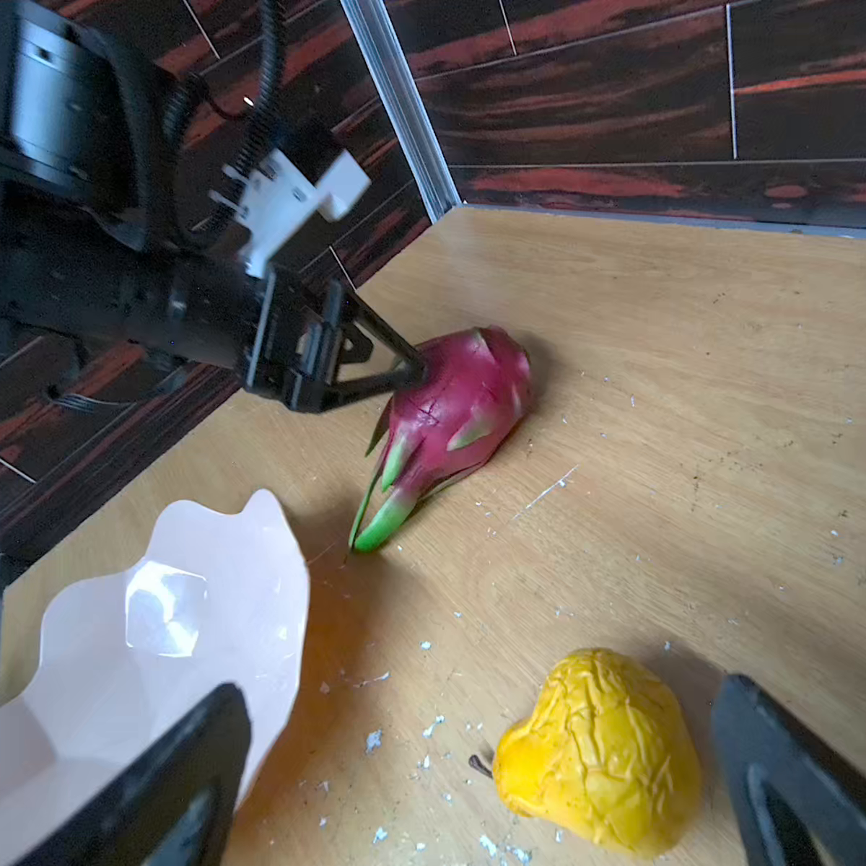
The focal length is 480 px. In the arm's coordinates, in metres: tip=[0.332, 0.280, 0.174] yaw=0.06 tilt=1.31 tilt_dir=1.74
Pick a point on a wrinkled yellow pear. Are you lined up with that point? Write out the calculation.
Wrinkled yellow pear: pixel (595, 768)
Where the gripper would land, going straight down: (601, 833)
Error right in the image: about 0.003 m
Error up in the image: about 0.016 m
Image right, in the arm's axes = (cos(yaw), sin(yaw)) = (cos(0.06), sin(0.06)) = (0.998, 0.060)
Image up, in the arm's axes = (-sin(yaw), cos(yaw)) = (-0.060, 0.998)
Move = error right * image right + error up * image up = 0.003 * (0.998, 0.060) + 0.016 * (-0.060, 0.998) = (0.002, 0.016) m
New position = tip + move = (0.332, 0.280) + (0.002, 0.016) = (0.334, 0.296) m
Distance to move = sqrt(0.002^2 + 0.016^2) = 0.016 m
Lined up (within 0.02 m)? 0.016 < 0.02, so yes
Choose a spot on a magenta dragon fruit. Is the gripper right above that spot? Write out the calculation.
Magenta dragon fruit: pixel (445, 422)
Where the gripper would land, going straight down: (601, 833)
Error right in the image: about -0.063 m
Error up in the image: about 0.210 m
Image right, in the arm's axes = (cos(yaw), sin(yaw)) = (cos(0.06), sin(0.06)) = (0.998, 0.060)
Image up, in the arm's axes = (-sin(yaw), cos(yaw)) = (-0.060, 0.998)
Move = error right * image right + error up * image up = -0.063 * (0.998, 0.060) + 0.210 * (-0.060, 0.998) = (-0.075, 0.206) m
New position = tip + move = (0.332, 0.280) + (-0.075, 0.206) = (0.257, 0.486) m
Distance to move = sqrt((-0.075)^2 + 0.206^2) = 0.219 m
Lined up (within 0.02 m)? 0.219 >= 0.02, so no
